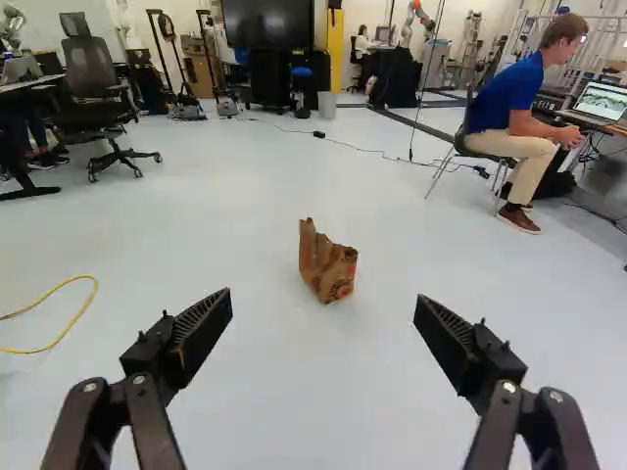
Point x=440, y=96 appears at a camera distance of 611 centimetres.
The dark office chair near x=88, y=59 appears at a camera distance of 176 centimetres.
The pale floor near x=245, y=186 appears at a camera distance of 216 centimetres.
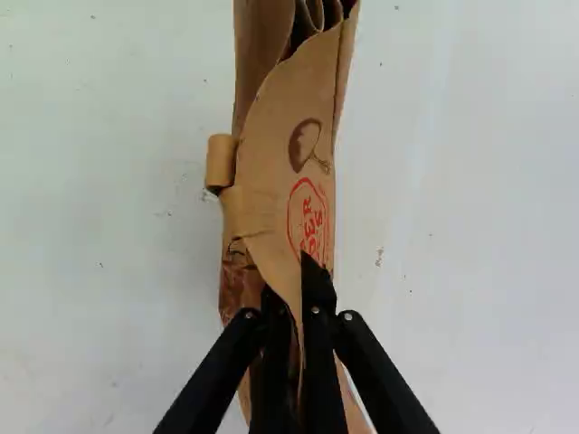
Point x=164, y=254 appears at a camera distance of 36 centimetres.
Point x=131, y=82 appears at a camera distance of 36 centimetres.
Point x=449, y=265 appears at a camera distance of 47 centimetres.
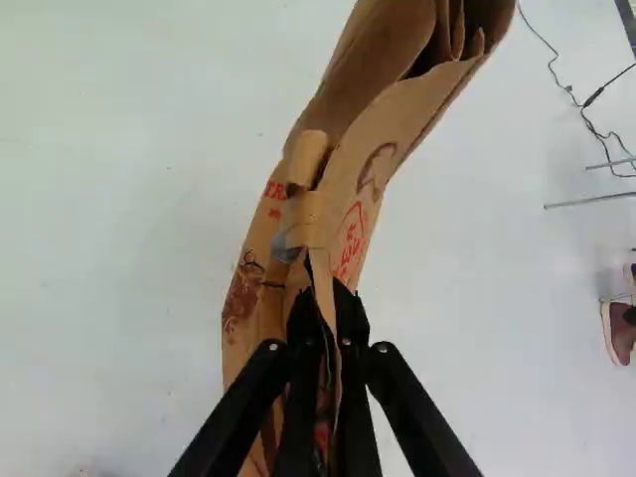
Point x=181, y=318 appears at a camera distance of 64 centimetres.
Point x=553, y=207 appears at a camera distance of 114 centimetres.
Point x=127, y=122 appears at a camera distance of 70 centimetres.
